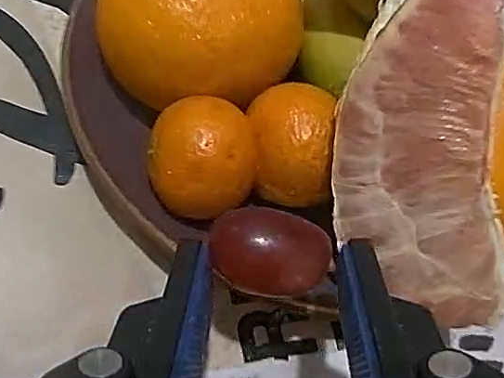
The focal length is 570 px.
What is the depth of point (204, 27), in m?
0.16
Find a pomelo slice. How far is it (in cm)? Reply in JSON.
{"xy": [431, 117], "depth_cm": 13.3}
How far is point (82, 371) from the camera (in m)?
0.07
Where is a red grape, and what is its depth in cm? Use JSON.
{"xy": [269, 250], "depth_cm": 11.9}
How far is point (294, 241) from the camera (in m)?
0.12
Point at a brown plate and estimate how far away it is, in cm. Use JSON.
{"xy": [85, 107], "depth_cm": 16.7}
